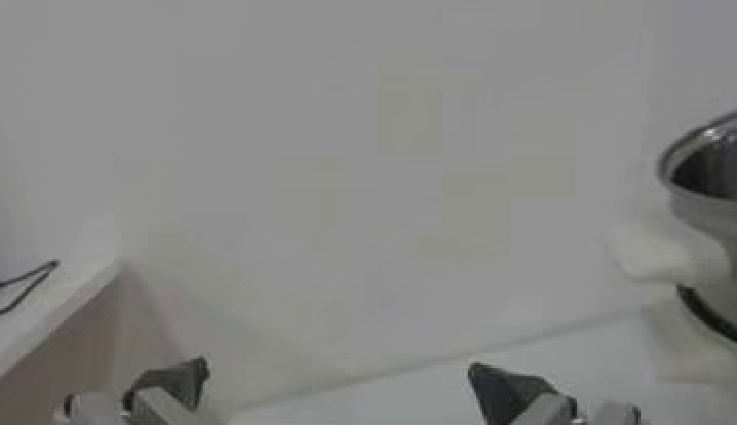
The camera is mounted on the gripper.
Input: i need the depth for the spot at (571, 210)
Report lengths in centimetres. Answer in a sentence.
Output: I'd say 66.9 centimetres.
Input: If you measured from the camera, would the spot at (649, 218) or the spot at (555, 362) be closer? Tell me briefly.
Output: Looks like the spot at (649, 218).
Input: Depth estimate for the spot at (623, 237), please. Report lengths in centimetres. Tell me briefly.
Output: About 38.7 centimetres from the camera.
Input: What depth would a depth sensor at the camera report for the spot at (442, 157) (centimetres)? Tell me briefly.
Output: Depth: 66.7 centimetres.
Input: What is the distance between the camera and the spot at (444, 81) (centimetres)? Tell me briefly.
Output: 65.2 centimetres from the camera.
Input: Could you estimate how far the spot at (428, 214) is from the camera (centimetres)? Tell me briefly.
Output: Estimated at 67.9 centimetres.
Input: Next, the distance between the spot at (428, 214) and the spot at (555, 362). Report lengths in centimetres. Tell me briefly.
Output: Looks like 18.1 centimetres.
Input: Estimate the real-world distance between the spot at (442, 157) and the spot at (649, 218). Report lengths in centimetres. Tell me briefly.
Output: About 29.0 centimetres, straight-line.
